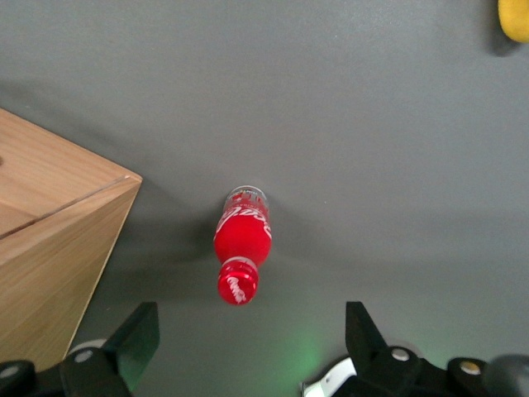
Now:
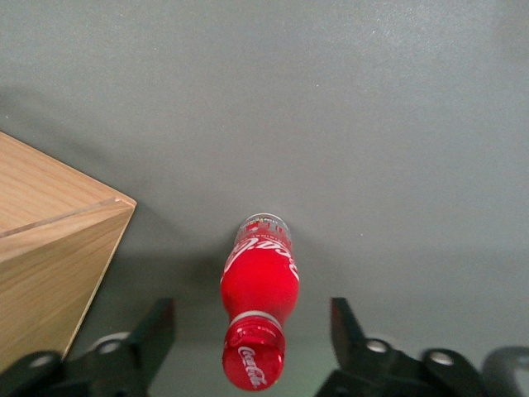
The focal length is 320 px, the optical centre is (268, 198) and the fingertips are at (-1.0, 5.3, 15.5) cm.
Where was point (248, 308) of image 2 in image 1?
[234, 255]
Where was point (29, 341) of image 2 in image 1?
[63, 293]
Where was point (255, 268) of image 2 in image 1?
[239, 229]
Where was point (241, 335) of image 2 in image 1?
[229, 271]
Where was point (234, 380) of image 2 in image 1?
[224, 298]
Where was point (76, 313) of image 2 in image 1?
[97, 267]
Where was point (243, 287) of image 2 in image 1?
[230, 243]
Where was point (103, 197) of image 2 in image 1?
[116, 174]
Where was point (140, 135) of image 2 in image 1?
[142, 122]
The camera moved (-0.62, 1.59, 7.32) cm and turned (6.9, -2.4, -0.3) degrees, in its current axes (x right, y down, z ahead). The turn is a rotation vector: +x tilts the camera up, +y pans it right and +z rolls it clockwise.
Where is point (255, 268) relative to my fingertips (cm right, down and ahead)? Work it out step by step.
Match in image 1: (239, 229)
Lens distortion: small
Without the rotation = (239, 229) rotated by (-6.9, 2.4, 0.3) degrees = (252, 268)
Disparity in x = 252 − 255 = -3 px, too small to triangulate
Estimated depth ≈ 19.2 cm
Right of the camera = (x − centre x) × depth / focal length = (255 − 268) × 19.2 / 320 = -0.8 cm
Down from the camera = (y − centre y) × depth / focal length = (268 − 198) × 19.2 / 320 = 4.2 cm
Offset = (right, down, depth) − fingertips = (-0.8, 4.2, 19.2) − (-1.0, 5.3, 15.5) = (0.2, -1.1, 3.7) cm
Between the fingers? no
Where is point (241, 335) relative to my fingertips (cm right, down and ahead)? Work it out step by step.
Match in image 1: (229, 271)
Lens distortion: small
Without the rotation = (229, 271) rotated by (-6.9, 2.4, 0.3) degrees = (241, 312)
Disparity in y = 312 − 335 = -23 px
Pixels from centre = 312 − 198 = 114 px
Depth = (focal length × move down − pixels from centre × move ahead) / disparity = (320 × 1.59 − 114 × 7.32) / (-23) = (508.8 − 834.48) / (-23) = -325.68 / (-23) = 14.2 cm
Right of the camera = (x − centre x) × depth / focal length = (241 − 268) × 14.2 / 320 = -1.2 cm
Down from the camera = (y − centre y) × depth / focal length = (335 − 198) × 14.2 / 320 = 6.1 cm
Offset = (right, down, depth) − fingertips = (-1.2, 6.1, 14.2) − (-1.0, 5.3, 15.5) = (-0.2, 0.8, -1.3) cm
Between the fingers? yes
